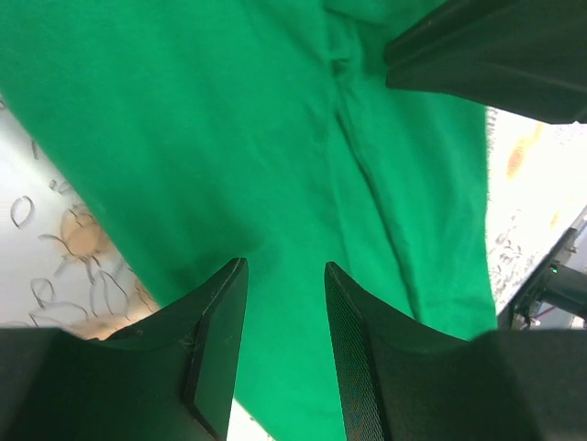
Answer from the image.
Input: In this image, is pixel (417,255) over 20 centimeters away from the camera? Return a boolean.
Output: true
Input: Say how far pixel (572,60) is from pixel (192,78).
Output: 13.9 centimeters
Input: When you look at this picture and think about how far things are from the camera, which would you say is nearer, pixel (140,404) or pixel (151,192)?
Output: pixel (140,404)
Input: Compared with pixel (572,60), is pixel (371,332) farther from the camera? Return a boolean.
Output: false
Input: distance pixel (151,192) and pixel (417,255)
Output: 19.3 centimeters
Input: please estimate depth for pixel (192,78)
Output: 12.8 centimeters
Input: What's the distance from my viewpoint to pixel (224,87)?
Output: 13.6 centimeters
